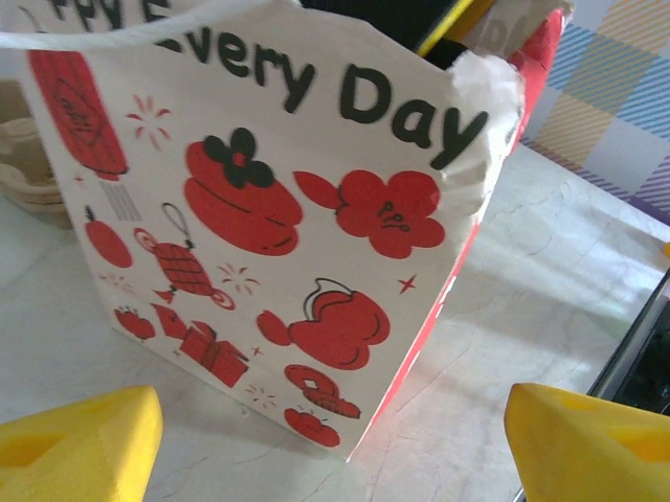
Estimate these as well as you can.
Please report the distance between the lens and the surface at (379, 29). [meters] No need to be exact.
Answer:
It's roughly 0.11 meters from the lens.
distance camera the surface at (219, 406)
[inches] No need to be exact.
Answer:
Roughly 11 inches from the viewpoint.
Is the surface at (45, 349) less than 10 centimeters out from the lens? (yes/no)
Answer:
No.
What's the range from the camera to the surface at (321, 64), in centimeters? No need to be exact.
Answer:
Close to 12 centimeters.
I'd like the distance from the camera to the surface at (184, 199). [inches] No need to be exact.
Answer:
That's 7 inches.
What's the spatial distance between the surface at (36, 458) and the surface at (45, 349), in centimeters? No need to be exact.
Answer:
roughly 29 centimeters
